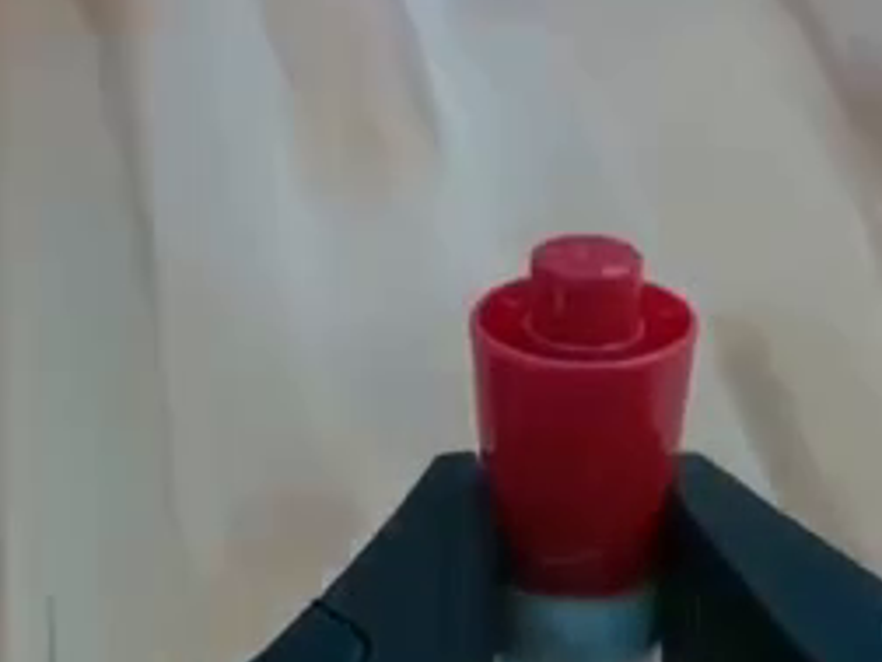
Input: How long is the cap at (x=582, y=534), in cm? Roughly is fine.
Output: 3 cm
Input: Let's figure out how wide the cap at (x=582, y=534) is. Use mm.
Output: 17 mm
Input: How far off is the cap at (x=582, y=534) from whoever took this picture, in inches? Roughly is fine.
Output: 4 in
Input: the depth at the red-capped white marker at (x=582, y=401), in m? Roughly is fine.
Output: 0.09 m
